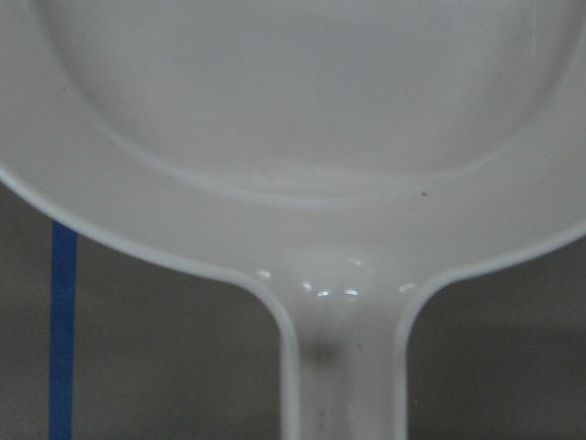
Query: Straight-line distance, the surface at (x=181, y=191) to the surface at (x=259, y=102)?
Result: Straight line: 4.3 cm.
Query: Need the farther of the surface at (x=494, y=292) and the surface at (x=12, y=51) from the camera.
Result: The surface at (x=494, y=292) is the more distant one.
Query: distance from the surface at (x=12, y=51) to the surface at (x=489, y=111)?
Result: 15.8 cm or so.
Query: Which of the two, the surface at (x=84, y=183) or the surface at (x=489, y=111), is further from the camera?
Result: The surface at (x=489, y=111) is deeper.
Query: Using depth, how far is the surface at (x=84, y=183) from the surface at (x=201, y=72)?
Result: Close to 6.2 cm.
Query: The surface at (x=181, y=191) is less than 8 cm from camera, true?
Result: No
